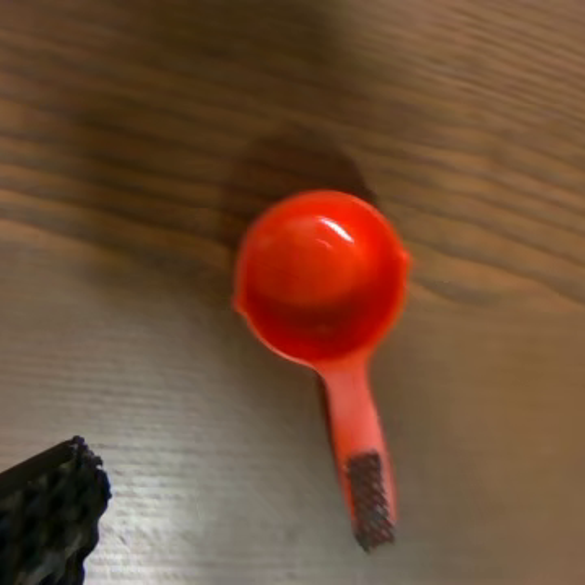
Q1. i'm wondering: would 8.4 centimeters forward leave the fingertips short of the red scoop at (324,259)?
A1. Yes

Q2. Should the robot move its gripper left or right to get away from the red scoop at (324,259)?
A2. Right

